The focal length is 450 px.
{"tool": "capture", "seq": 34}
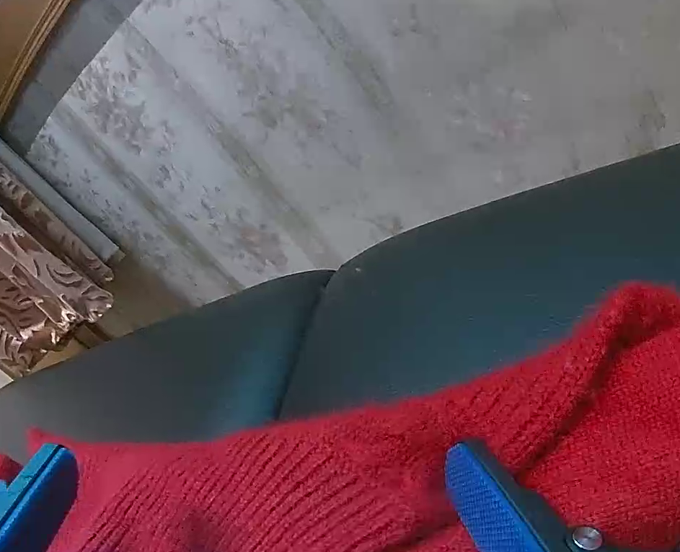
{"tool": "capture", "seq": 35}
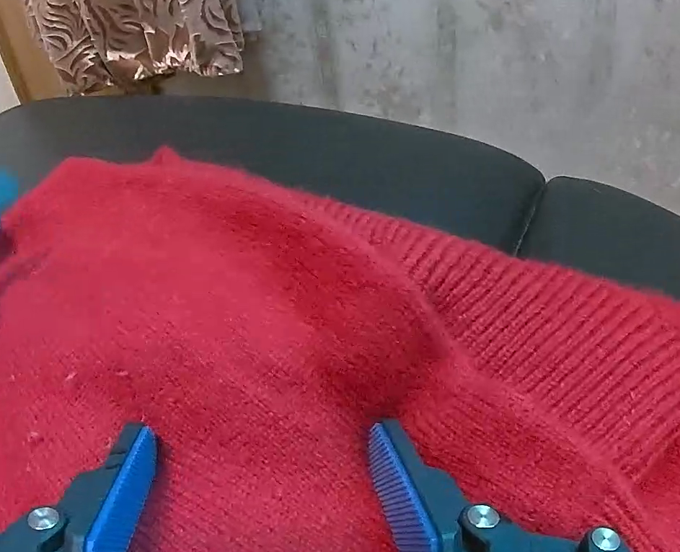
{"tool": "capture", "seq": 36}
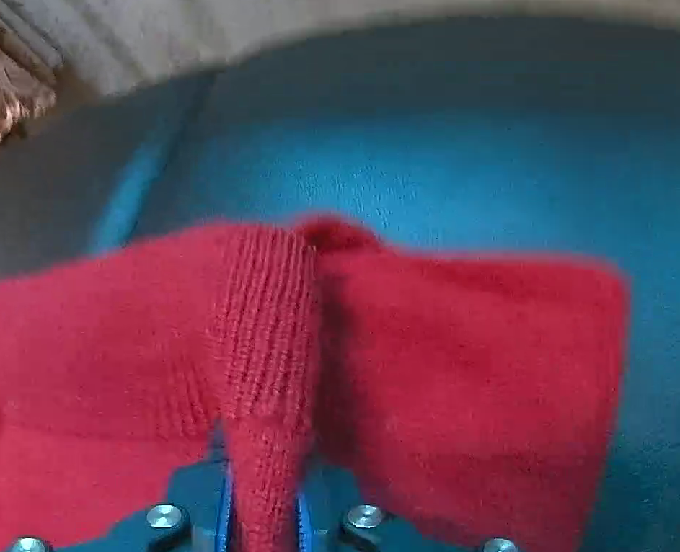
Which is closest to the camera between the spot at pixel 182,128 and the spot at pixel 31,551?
spot at pixel 31,551
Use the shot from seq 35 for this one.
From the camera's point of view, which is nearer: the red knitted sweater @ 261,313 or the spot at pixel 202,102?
red knitted sweater @ 261,313
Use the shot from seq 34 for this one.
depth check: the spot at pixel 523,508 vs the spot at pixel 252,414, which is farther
spot at pixel 252,414
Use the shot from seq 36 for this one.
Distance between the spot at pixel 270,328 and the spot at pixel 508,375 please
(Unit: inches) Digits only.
2.9
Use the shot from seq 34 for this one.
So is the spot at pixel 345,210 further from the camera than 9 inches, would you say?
Yes
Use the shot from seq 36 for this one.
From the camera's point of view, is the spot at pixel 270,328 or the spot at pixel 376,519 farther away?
spot at pixel 270,328
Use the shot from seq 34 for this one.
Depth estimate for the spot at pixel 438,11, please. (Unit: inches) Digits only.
13.0
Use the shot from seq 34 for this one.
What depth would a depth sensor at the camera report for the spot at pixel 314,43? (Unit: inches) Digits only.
14.7
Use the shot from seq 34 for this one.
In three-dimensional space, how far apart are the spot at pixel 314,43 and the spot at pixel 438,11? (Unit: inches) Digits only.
4.7
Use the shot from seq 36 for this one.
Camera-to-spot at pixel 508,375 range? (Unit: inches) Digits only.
5.0
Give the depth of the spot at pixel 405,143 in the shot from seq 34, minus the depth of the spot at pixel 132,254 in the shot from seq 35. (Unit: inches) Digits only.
10.5
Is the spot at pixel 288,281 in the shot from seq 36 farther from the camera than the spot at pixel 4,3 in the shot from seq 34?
No
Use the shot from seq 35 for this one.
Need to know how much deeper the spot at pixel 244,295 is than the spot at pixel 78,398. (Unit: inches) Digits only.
1.1
